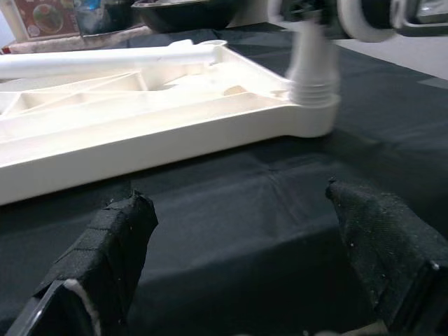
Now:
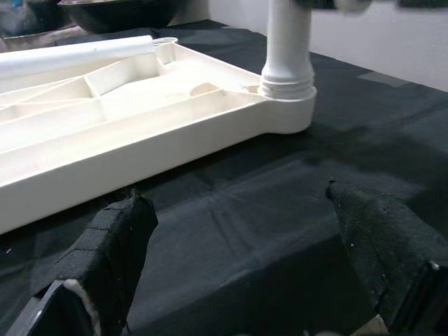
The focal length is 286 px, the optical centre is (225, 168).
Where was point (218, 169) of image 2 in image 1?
[270, 155]
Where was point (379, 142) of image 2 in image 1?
[433, 144]
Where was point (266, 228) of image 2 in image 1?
[312, 207]
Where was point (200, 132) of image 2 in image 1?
[258, 120]
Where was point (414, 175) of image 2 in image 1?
out of view
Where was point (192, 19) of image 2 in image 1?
[251, 21]
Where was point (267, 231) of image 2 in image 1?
[313, 210]
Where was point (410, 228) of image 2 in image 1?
on the gripper
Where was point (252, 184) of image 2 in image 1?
[301, 170]
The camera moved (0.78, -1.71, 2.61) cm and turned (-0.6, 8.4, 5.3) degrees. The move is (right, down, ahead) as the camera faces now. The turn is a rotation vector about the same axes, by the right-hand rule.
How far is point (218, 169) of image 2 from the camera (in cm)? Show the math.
Match in image 1: (270, 155)
Lens distortion: small
With the camera's turn undone = (270, 155) rotated by (0.6, -8.4, -5.3) degrees = (226, 150)
Disparity in y = 150 - 169 = -19 px
Pixels from centre = 150 - 168 = -18 px
Depth = (focal length * move down - pixels from centre * move ahead) / disparity = (286 * (-1.71) - (-18) * 2.61) / (-19) = (-489.06 - (-46.98)) / (-19) = -442.08 / (-19) = 23.3 cm
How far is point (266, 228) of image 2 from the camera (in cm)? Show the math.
Match in image 1: (312, 207)
Lens distortion: small
With the camera's turn undone = (312, 207) rotated by (0.6, -8.4, -5.3) degrees = (271, 197)
Disparity in y = 197 - 228 = -31 px
Pixels from centre = 197 - 168 = 29 px
Depth = (focal length * move down - pixels from centre * move ahead) / disparity = (286 * (-1.71) - 29 * 2.61) / (-31) = (-489.06 - 75.69) / (-31) = -564.75 / (-31) = 18.2 cm
